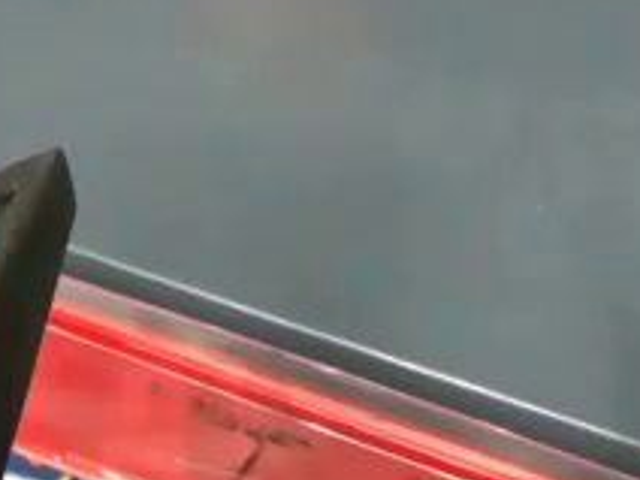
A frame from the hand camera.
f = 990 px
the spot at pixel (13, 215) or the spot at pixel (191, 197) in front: spot at pixel (13, 215)
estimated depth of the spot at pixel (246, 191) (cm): 19.4
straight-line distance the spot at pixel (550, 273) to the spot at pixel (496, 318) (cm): 1.5
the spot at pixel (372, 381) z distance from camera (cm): 16.6
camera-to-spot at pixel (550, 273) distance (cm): 17.9
